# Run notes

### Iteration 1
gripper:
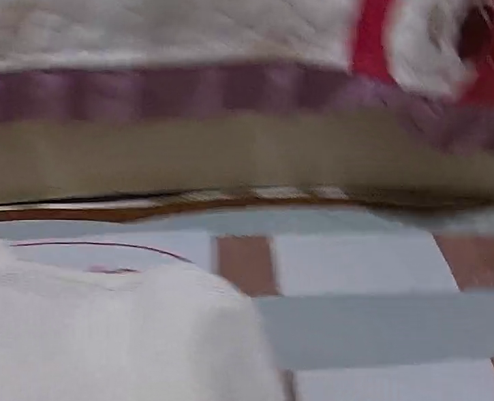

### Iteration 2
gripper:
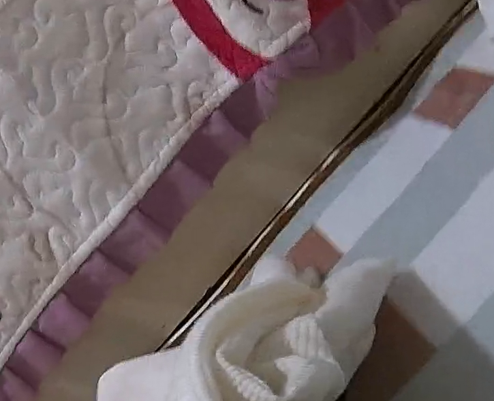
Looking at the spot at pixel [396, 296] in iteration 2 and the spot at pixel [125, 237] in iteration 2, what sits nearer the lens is the spot at pixel [396, 296] in iteration 2.
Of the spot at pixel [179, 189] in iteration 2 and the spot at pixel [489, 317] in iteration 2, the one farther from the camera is the spot at pixel [179, 189] in iteration 2.
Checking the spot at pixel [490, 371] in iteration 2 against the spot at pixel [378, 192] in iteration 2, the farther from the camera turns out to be the spot at pixel [378, 192] in iteration 2.
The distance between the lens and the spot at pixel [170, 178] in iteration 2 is 457 millimeters.
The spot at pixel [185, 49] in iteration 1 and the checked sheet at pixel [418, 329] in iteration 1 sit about 254 millimeters from each other.
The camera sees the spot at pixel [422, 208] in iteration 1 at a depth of 438 millimeters.
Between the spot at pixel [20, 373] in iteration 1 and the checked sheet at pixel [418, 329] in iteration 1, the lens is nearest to the spot at pixel [20, 373] in iteration 1.
